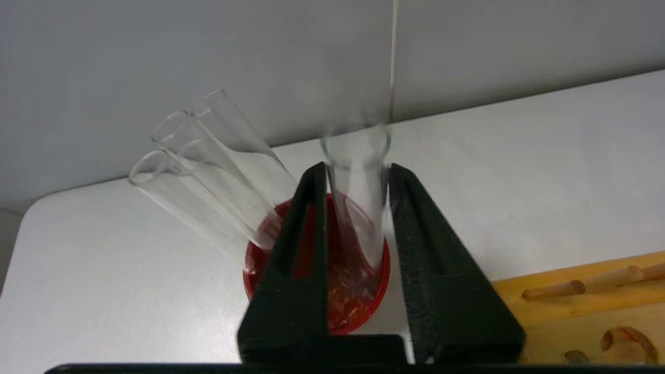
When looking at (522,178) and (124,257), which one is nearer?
(522,178)

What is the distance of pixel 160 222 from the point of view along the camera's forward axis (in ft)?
1.025

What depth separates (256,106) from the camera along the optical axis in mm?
285

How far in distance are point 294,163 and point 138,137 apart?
139mm

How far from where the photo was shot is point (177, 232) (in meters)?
0.305

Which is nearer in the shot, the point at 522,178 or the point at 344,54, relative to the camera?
the point at 344,54

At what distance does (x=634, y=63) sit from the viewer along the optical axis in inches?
11.90

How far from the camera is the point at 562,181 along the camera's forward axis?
0.900ft

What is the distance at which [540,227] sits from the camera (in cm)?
26.2

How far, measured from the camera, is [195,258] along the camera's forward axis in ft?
0.959

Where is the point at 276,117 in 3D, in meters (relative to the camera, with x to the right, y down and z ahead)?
(-0.048, -0.060, 0.301)

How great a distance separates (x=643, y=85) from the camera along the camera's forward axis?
11.82 inches

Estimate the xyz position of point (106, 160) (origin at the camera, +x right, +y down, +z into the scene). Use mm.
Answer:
(-212, -23, 316)

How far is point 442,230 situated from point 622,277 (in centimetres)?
16.1

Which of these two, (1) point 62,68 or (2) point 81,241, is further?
(2) point 81,241

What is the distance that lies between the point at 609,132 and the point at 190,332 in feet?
1.276

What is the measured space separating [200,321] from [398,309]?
6.22 inches
